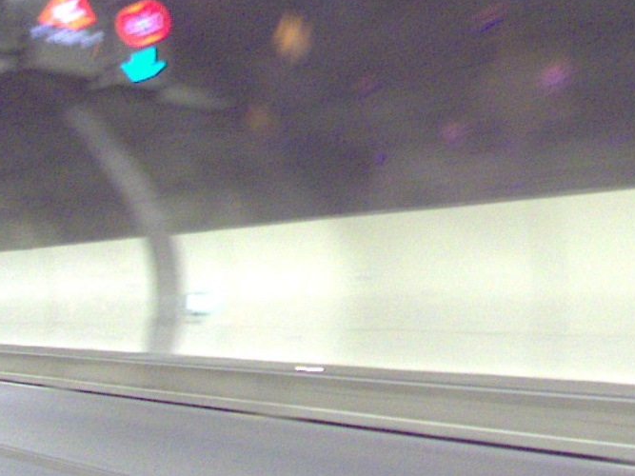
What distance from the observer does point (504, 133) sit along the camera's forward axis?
15558mm

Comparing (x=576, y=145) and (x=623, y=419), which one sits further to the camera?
(x=576, y=145)

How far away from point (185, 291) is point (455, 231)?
986 centimetres

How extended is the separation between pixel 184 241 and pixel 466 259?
9.79 m

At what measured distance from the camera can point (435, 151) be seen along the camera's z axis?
16.9 metres

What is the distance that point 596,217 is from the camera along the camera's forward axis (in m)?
14.6

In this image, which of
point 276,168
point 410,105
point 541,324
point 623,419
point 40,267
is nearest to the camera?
point 623,419

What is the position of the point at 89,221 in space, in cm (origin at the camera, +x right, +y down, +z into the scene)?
(-611, -42, 2838)

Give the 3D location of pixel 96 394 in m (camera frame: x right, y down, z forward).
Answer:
(-3.26, 2.34, 15.47)

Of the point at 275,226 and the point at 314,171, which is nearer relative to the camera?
the point at 314,171

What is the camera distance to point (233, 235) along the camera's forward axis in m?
23.1

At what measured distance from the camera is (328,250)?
66.8ft

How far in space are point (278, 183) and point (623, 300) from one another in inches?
350

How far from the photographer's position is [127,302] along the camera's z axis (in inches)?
1086

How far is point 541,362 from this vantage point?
15369 millimetres

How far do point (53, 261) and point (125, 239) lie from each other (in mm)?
4909

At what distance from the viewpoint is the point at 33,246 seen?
32.0m

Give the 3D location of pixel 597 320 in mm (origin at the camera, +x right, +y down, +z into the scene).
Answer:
(4429, 1272, 14651)

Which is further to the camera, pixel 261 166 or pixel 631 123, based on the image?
pixel 261 166

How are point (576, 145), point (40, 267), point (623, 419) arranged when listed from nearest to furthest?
point (623, 419)
point (576, 145)
point (40, 267)

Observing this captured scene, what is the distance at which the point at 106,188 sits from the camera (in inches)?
1049

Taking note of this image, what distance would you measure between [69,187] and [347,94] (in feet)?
42.1

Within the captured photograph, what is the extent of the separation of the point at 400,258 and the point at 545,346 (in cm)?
407
